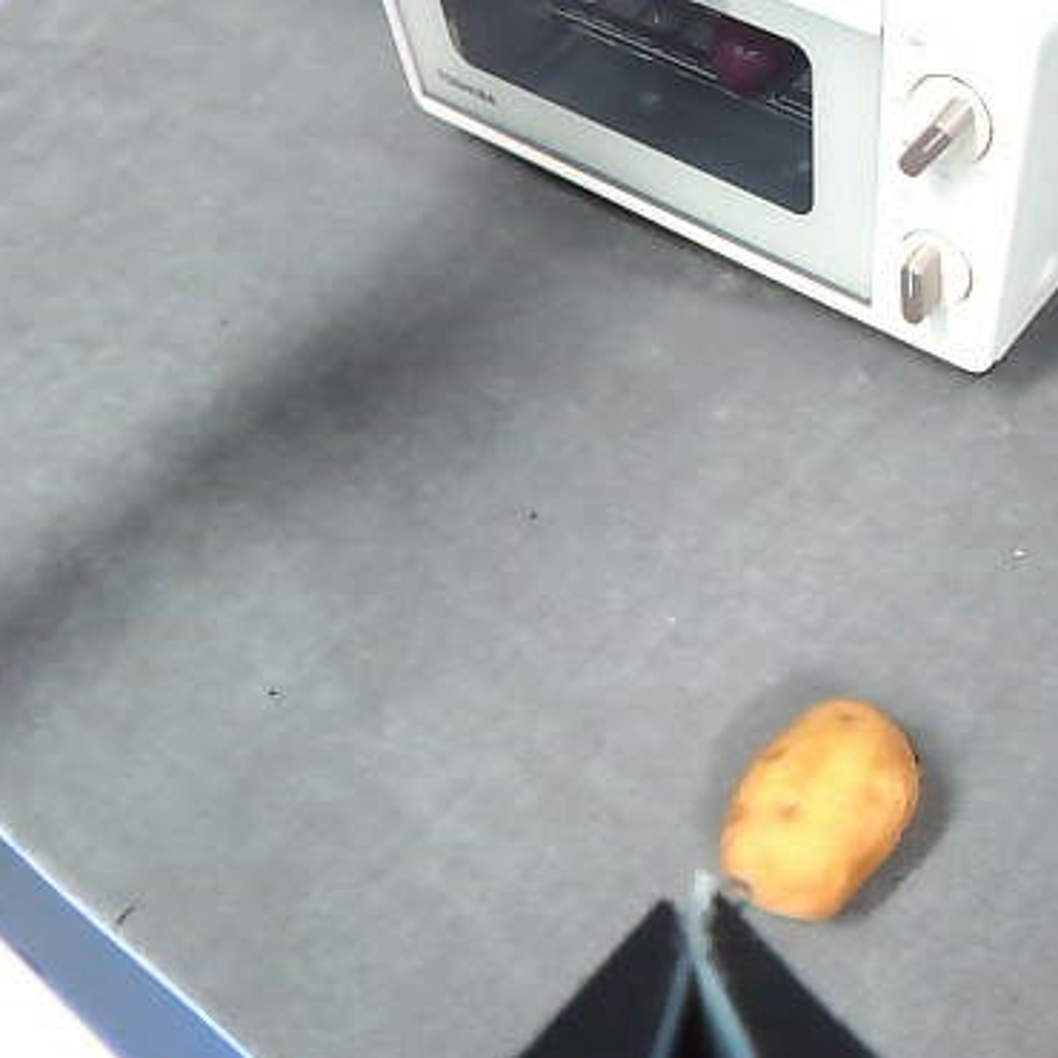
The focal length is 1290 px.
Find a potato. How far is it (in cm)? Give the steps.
Pixel: (824, 802)
Endpoints: (747, 893), (896, 723)
Size in pixels = sqrt((896 - 747)**2 + (893 - 723)**2) = 226 px
Real size ~ 8.7 cm
Depth = focal length * real size / size in pixels = 1290 * 8.7 / 226 = 49.7 cm
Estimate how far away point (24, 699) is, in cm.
58.0
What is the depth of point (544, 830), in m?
0.53
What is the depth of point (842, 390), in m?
0.63
